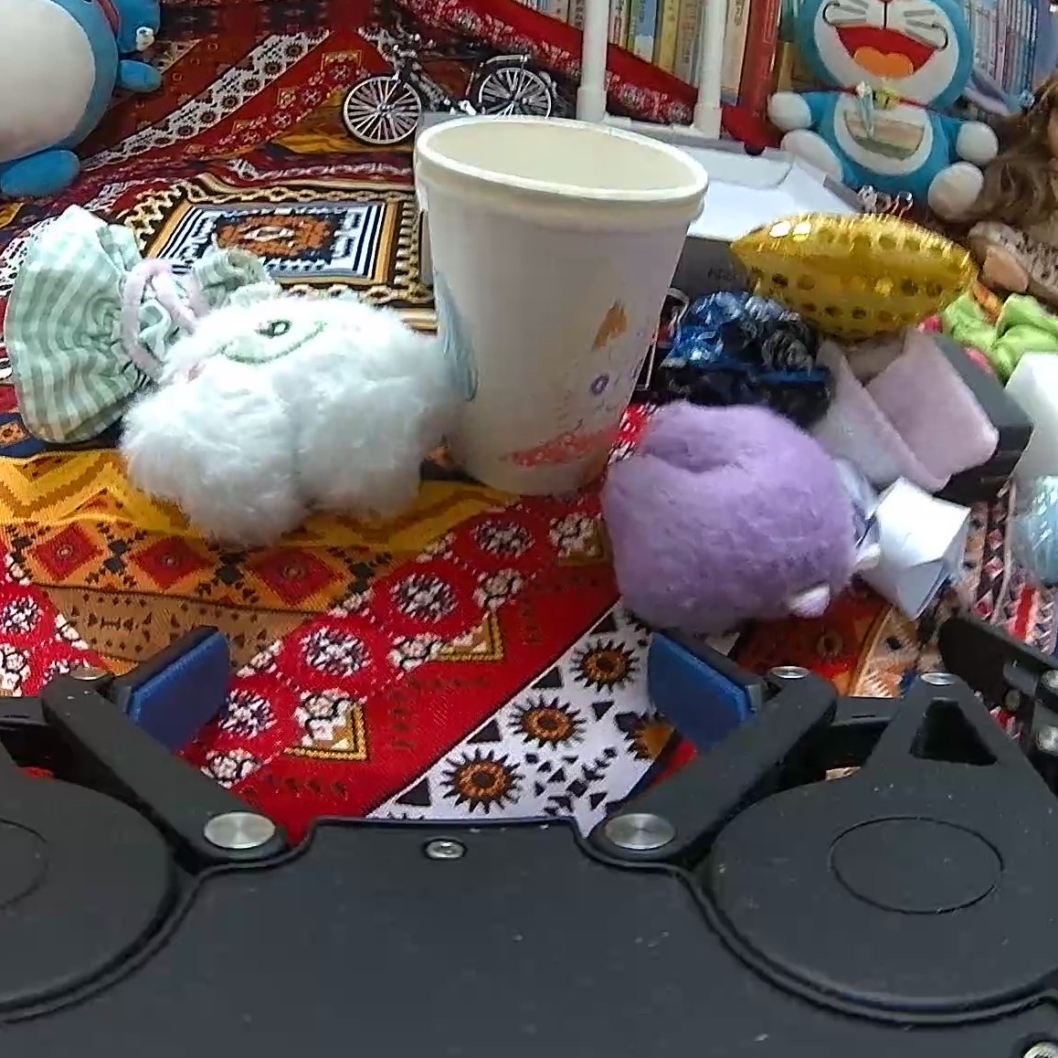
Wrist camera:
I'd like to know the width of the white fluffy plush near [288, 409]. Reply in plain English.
My estimate is 91mm.
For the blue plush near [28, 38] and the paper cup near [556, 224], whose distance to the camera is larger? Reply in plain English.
The blue plush is more distant.
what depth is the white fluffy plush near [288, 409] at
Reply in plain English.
About 174mm.
